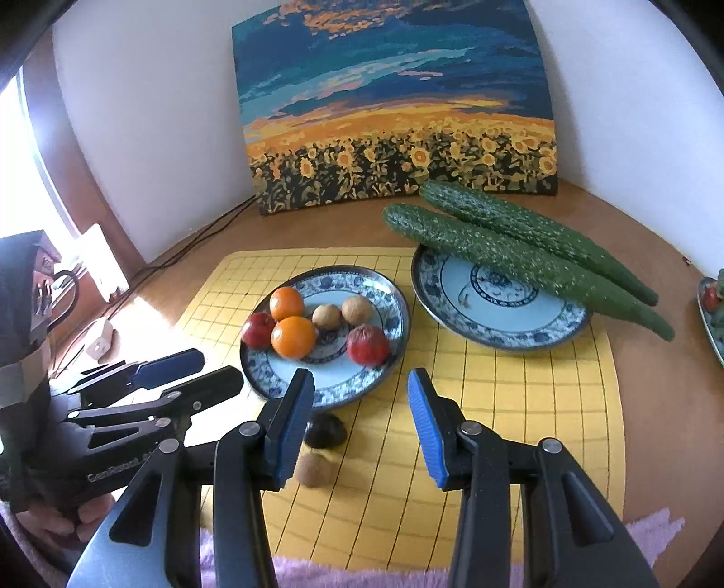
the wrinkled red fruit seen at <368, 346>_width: 3 centimetres
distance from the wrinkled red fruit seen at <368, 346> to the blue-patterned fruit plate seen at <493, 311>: 11 centimetres
